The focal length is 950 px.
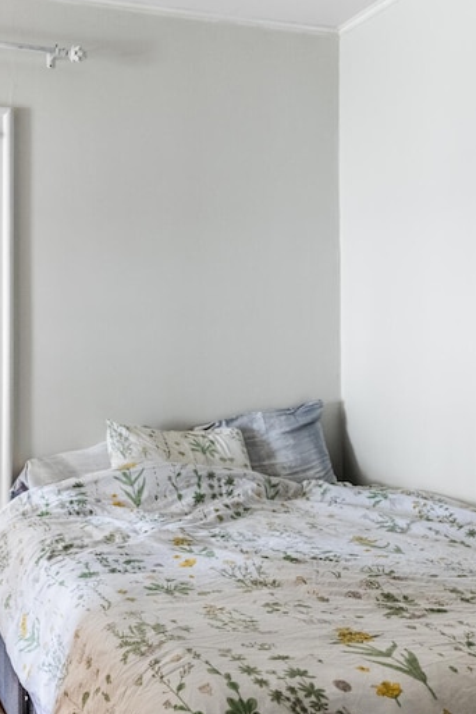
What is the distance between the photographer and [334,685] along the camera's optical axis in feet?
5.25

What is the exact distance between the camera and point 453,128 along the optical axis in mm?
3393

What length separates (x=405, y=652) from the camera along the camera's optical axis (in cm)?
173

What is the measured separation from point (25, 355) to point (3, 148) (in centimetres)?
79

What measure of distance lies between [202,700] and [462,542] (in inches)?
57.6

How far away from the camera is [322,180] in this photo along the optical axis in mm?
4092

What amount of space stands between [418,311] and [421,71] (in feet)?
2.93

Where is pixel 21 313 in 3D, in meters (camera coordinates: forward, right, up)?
(3.55, -0.82, 0.16)

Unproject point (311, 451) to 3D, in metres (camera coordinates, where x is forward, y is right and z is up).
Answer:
(3.78, 0.28, -0.37)

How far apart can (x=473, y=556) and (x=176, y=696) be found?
4.26 ft

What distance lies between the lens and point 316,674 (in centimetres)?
163

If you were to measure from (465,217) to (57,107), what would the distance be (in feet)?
5.21

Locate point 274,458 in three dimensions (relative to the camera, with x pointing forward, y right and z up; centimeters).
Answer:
(372, 14, -39)

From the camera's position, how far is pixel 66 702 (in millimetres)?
1977

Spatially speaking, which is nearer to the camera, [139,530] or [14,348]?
[139,530]

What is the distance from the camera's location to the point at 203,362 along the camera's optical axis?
384 cm

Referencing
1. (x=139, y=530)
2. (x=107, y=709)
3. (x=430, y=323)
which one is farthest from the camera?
(x=430, y=323)

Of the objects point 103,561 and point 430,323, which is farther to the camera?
point 430,323

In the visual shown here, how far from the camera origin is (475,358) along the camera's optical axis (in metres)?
3.30

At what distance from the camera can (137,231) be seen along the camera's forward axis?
3.74 metres

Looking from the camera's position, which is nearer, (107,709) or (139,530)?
(107,709)

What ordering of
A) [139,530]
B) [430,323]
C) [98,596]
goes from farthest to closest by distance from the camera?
[430,323], [139,530], [98,596]

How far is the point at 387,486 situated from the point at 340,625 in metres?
1.86
